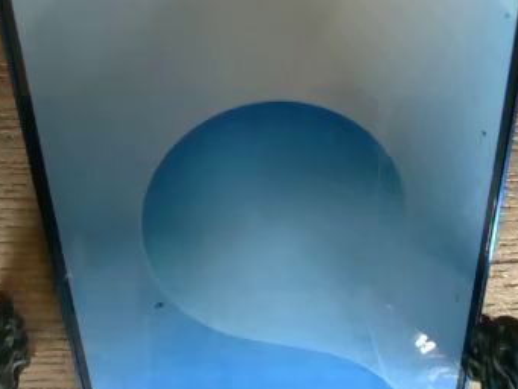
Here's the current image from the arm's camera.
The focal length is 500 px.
The phone @ 265,43, left or right of the fingertips, and how much? Tell me briefly.
Answer:
Should be 2 millimetres right.
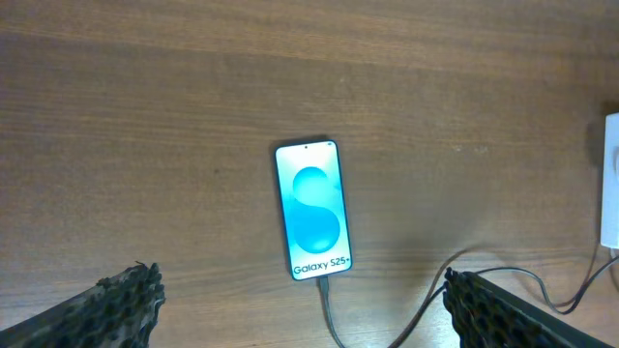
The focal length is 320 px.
The phone @ 306,160, left or right of the fingertips, and how much? Tell me briefly.
Answer:
Should be 4 millimetres left.
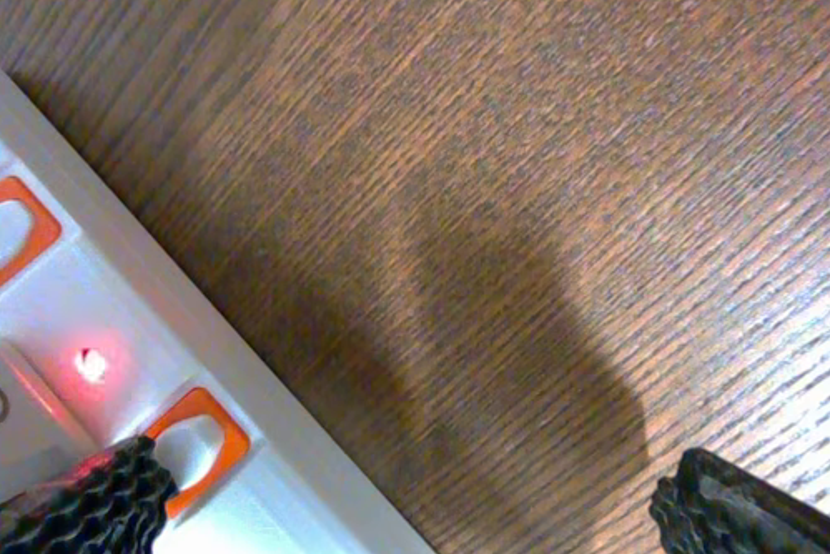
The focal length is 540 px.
The red light @ 88,360, left or right of the fingertips, and how much? Tell me briefly.
Answer:
Should be 61 millimetres left.
